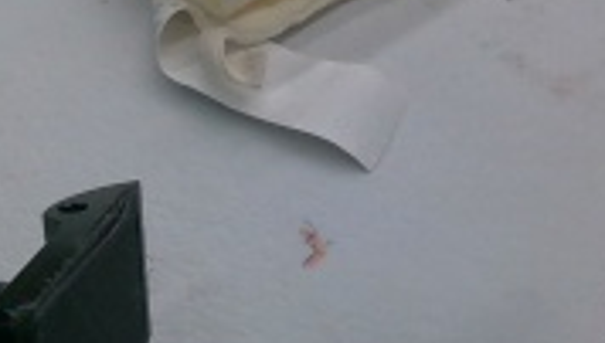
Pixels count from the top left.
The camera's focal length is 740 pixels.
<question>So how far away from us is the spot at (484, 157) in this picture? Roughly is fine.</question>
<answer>196 mm</answer>
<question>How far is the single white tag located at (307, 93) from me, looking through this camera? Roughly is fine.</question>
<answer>203 mm</answer>
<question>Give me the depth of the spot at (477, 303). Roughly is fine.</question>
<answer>166 mm</answer>
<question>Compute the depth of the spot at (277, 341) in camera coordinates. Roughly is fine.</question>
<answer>158 mm</answer>
